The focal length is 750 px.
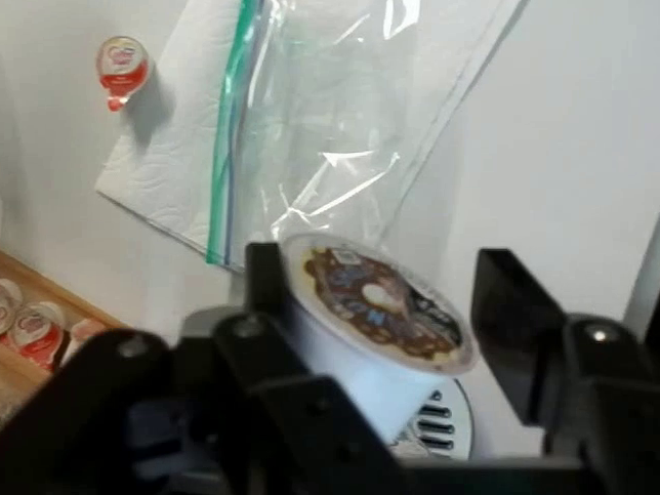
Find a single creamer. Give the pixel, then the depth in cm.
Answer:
[122,64], 44.9 cm

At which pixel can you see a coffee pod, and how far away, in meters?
[378, 320], 0.155 meters

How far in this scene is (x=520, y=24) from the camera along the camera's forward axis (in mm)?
500

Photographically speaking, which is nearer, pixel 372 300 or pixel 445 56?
pixel 372 300

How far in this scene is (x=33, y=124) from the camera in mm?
476

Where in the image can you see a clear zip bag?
(337, 121)

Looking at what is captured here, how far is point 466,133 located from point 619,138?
101mm

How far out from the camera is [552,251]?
1.740ft

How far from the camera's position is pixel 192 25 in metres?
0.474

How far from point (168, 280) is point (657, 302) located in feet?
1.092

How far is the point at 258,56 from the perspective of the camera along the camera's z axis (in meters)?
0.480

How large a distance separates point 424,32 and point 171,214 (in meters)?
0.204

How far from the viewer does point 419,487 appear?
0.281 feet

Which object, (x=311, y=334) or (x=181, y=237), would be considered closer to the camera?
(x=311, y=334)

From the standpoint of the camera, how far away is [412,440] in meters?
0.502

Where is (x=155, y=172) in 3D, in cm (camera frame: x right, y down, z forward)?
(-11.6, -5.0, 48.7)

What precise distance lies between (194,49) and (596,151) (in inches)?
10.80

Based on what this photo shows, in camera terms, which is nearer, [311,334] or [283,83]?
[311,334]

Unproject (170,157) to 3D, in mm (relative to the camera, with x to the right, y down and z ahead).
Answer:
(-106, -60, 487)

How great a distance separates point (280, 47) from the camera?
48.2 centimetres
